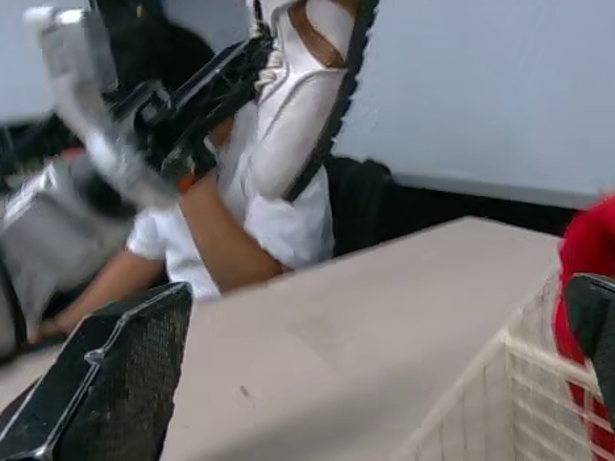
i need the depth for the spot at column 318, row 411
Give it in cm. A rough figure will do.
Roughly 42 centimeters

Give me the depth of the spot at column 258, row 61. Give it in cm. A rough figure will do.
Roughly 27 centimeters

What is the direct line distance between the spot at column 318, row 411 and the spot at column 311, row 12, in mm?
Roughly 303 millimeters

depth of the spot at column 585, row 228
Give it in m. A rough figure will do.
Roughly 0.17 meters

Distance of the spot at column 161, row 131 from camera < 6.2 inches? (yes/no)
No

